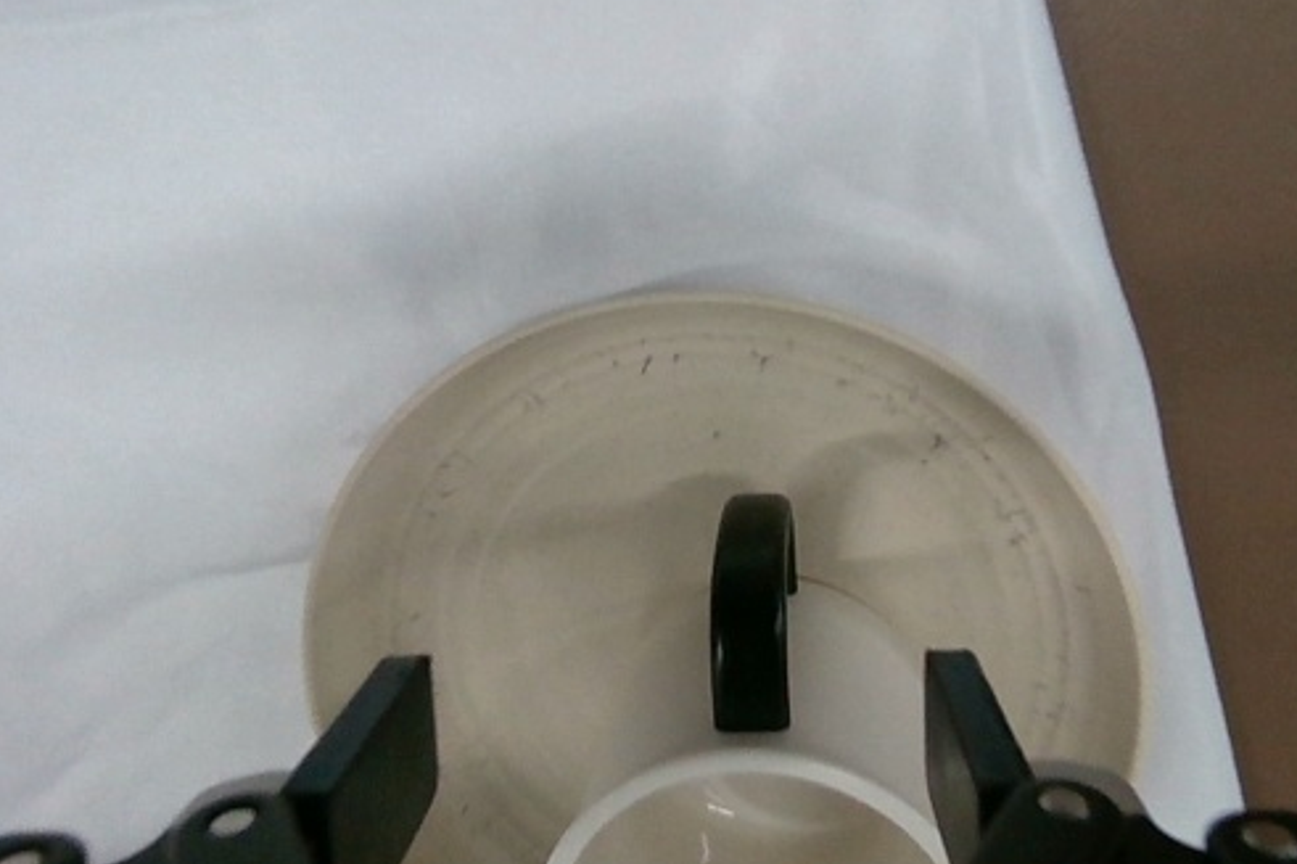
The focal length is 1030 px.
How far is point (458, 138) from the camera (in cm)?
27.9
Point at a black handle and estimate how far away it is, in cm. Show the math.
Pixel: (754, 606)
Edge pixels: (712, 612), (786, 615)
Size in the image = √((786 − 712)² + (615 − 612)²) = 74 px
Physical size ≈ 1.6 cm
Distance from the camera = focal length × physical size ÷ size in the image = 1030 × 1.6 ÷ 74 = 22.3 cm
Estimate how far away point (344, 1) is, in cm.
27.4
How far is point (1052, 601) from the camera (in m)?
0.286
